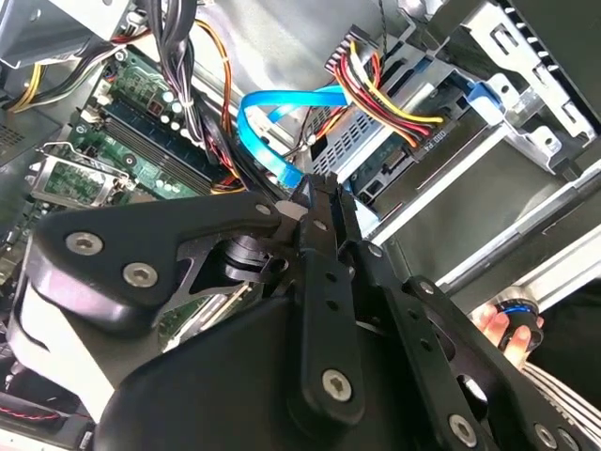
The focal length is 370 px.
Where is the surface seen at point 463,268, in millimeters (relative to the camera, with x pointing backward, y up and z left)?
(-198, -24, -88)

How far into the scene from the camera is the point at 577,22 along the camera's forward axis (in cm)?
13.0

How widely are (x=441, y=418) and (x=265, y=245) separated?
2.42 inches

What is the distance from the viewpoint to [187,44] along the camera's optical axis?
0.212 metres

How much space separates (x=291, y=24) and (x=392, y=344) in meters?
0.268

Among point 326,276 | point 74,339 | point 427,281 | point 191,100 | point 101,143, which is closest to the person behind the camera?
point 74,339

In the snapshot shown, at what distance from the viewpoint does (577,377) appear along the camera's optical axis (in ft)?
2.293

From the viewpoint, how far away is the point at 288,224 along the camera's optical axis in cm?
11.8

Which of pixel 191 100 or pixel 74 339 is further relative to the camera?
pixel 191 100

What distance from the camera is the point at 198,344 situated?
66 millimetres

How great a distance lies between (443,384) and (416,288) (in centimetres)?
4.3

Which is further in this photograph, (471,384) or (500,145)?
(500,145)

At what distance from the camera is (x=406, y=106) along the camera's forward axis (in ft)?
0.566

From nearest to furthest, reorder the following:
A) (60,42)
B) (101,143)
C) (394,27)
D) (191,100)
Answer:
(60,42)
(191,100)
(394,27)
(101,143)

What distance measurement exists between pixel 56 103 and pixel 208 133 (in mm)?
147

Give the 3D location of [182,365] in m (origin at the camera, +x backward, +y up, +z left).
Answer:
(-0.060, -0.023, 0.019)

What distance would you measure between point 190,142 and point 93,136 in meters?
0.082

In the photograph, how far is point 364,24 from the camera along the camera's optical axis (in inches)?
11.17

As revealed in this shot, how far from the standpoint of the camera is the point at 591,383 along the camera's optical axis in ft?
2.253

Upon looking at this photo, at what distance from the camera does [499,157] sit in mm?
244

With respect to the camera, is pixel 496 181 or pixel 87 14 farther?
pixel 496 181

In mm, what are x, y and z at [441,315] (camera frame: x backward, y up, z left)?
(-107, -26, -41)
